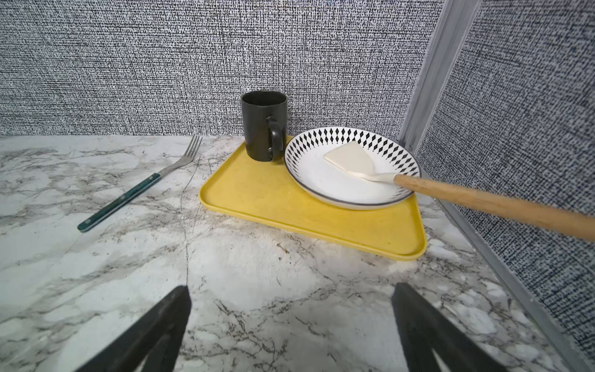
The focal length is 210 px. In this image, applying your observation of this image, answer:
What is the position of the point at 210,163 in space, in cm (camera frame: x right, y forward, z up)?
(-14.9, 39.1, 2.9)

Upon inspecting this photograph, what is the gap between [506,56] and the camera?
29.2cm

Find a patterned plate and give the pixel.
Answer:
(322, 186)

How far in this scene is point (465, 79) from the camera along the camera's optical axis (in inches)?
13.86

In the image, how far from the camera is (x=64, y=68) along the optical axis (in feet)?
1.338

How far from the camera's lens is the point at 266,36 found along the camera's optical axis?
381mm

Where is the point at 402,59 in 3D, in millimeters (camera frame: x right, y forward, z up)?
(218, 401, 216)

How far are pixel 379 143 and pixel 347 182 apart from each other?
0.118 metres

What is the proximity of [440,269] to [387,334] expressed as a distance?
10.2 cm

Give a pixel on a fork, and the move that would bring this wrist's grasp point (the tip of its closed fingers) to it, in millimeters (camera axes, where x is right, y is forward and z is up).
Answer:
(135, 190), offset (-234, 220, 37)

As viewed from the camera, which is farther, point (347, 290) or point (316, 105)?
point (316, 105)

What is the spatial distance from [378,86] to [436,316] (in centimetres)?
43.9

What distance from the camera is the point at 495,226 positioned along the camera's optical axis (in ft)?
0.854

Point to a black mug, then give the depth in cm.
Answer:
(263, 124), 33.9 cm

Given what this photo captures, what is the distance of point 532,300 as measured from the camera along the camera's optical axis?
0.213 meters

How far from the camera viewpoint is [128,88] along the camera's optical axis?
0.428 m

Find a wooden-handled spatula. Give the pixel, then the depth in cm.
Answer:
(482,203), 19.6 cm

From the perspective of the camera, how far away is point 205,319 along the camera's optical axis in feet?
0.634

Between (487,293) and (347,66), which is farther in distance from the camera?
(347,66)

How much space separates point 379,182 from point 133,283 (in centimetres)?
34.6

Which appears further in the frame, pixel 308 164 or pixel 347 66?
pixel 347 66

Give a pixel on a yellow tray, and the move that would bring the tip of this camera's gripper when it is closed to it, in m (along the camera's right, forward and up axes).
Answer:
(276, 199), offset (-0.020, 0.217, 0.024)
